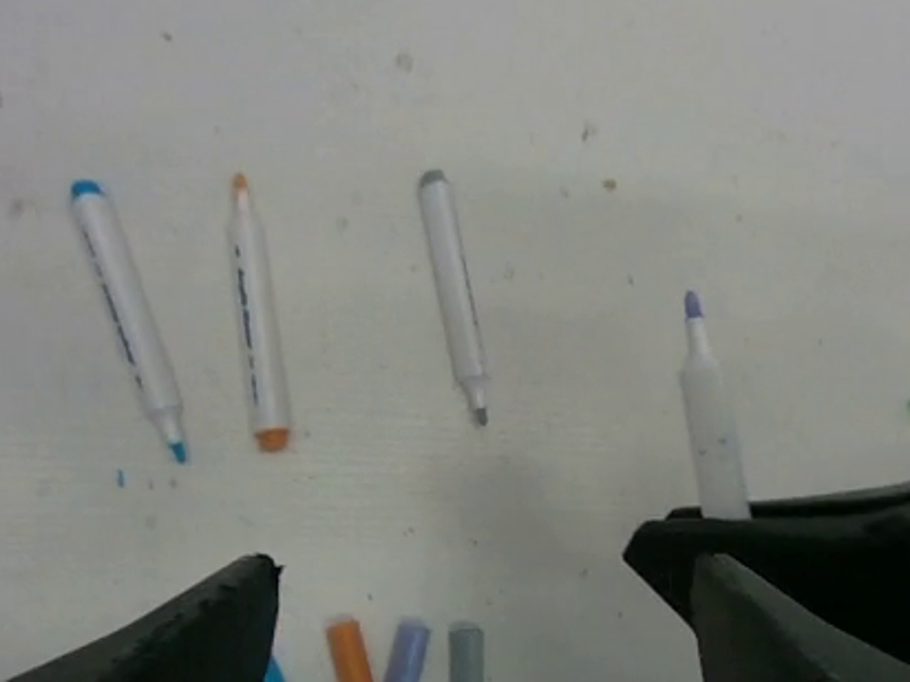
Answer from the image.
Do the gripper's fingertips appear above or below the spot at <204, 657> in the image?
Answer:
above
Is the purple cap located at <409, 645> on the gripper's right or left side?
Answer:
left
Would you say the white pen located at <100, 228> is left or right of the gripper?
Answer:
left
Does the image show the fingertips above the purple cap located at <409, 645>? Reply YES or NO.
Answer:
YES
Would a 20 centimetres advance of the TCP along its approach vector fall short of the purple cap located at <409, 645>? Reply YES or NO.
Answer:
NO
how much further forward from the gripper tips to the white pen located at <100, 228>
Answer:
7 inches
